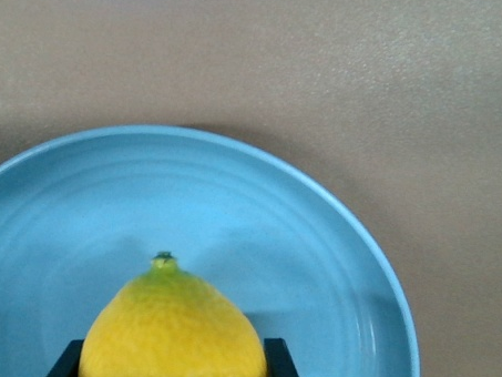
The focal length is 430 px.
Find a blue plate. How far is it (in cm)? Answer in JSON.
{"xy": [24, 260], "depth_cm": 17.5}
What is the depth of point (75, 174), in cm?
16.2
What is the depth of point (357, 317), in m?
0.166
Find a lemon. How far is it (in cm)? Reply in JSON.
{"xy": [173, 374], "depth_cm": 11.0}
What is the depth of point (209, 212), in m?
0.166
